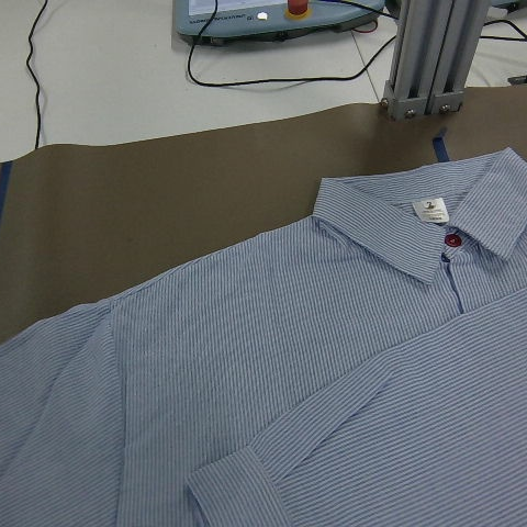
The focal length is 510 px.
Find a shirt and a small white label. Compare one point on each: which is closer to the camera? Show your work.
Shirt: pixel (81, 423), depth ≈ 34.1 cm
Small white label: pixel (430, 209), depth ≈ 41.5 cm
Compare the depths: 34.1 < 41.5
Answer: shirt
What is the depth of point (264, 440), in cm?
32.8
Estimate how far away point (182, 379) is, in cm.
35.4
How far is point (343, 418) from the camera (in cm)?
33.1
